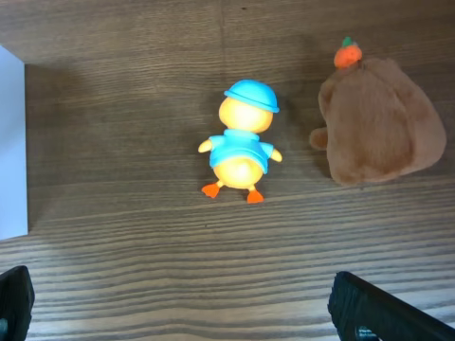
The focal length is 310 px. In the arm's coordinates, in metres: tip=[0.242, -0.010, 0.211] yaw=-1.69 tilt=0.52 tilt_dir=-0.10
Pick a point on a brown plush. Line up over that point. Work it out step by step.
Brown plush: pixel (382, 138)
Spot straight below the gripper: (190, 224)
Error right in the picture ≈ 0.152 m
Error up in the picture ≈ 0.075 m
Picture right, in the arm's axes = (cos(yaw), sin(yaw)) = (cos(-1.69), sin(-1.69)) = (-0.119, -0.993)
Picture up, in the arm's axes = (-sin(yaw), cos(yaw)) = (0.993, -0.119)
Move = error right × picture right + error up × picture up = 0.152 × (-0.119, -0.993) + 0.075 × (0.993, -0.119) = (0.056, -0.160) m
Goal = tip + move = (0.242, -0.010) + (0.056, -0.160) = (0.298, -0.170) m
Length of the move = √(0.056² + (-0.160)²) = 0.170 m
Lined up to begin with (within 0.02 m)? 0.170 ≥ 0.02, so no
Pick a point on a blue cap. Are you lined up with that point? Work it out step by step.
Blue cap: pixel (249, 90)
Spot straight below the gripper: (190, 224)
Error right in the picture ≈ 0.053 m
Error up in the picture ≈ 0.124 m
Picture right, in the arm's axes = (cos(yaw), sin(yaw)) = (cos(-1.69), sin(-1.69)) = (-0.119, -0.993)
Picture up, in the arm's axes = (-sin(yaw), cos(yaw)) = (0.993, -0.119)
Move = error right × picture right + error up × picture up = 0.053 × (-0.119, -0.993) + 0.124 × (0.993, -0.119) = (0.117, -0.067) m
Goal = tip + move = (0.242, -0.010) + (0.117, -0.067) = (0.359, -0.077) m
Length of the move = √(0.117² + (-0.067)²) = 0.135 m
Lined up (within 0.02 m)? 0.135 ≥ 0.02, so no
